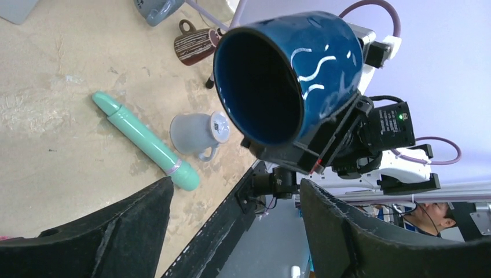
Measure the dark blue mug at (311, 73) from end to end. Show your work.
True span ≈ 11.4 cm
Edges: (219, 95), (363, 61)
Span in pixels = √((363 − 219)² + (95 − 61)²) = 148 px
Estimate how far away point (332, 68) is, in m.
0.169
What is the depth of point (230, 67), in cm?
18.9
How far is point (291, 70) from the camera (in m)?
0.151
